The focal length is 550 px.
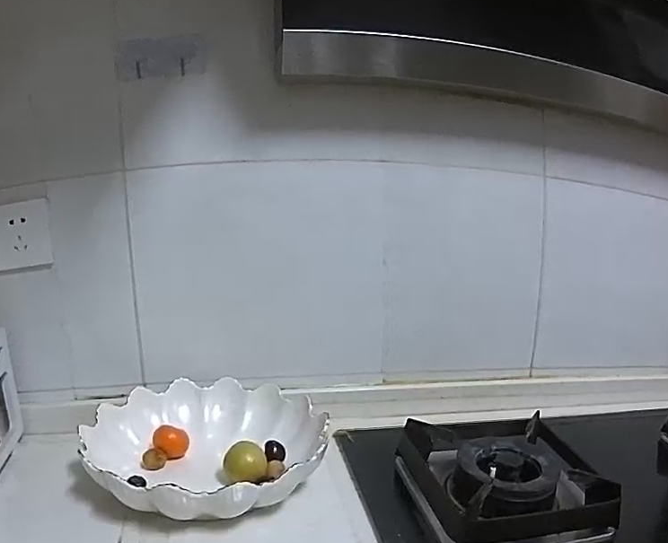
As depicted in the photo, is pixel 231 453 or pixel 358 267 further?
pixel 358 267

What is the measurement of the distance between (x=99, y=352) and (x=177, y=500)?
323mm

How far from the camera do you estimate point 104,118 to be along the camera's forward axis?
652mm

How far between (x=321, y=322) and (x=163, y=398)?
237 mm

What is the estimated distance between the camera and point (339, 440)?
27.12 inches

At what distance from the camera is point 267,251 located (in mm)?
724

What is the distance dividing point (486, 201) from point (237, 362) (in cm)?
42.2

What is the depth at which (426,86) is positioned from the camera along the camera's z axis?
0.72m

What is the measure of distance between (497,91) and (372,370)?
425 millimetres

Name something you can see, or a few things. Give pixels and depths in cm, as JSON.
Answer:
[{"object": "white scalloped bowl", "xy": [303, 426], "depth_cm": 64.3}, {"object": "green-yellow fruit", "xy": [241, 461], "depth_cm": 54.8}, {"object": "orange fruit", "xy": [169, 442], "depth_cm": 60.2}]

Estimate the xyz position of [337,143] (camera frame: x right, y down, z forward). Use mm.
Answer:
(9, -170, 719)

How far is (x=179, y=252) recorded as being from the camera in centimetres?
70.1

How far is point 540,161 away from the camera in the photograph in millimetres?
781

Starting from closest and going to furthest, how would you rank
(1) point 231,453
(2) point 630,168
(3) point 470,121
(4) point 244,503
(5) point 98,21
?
(4) point 244,503, (1) point 231,453, (5) point 98,21, (3) point 470,121, (2) point 630,168

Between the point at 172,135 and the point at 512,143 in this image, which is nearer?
the point at 172,135

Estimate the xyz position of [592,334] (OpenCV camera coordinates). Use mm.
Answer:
(435, 77, 852)

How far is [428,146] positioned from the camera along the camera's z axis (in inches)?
29.29

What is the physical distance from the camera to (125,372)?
2.333ft
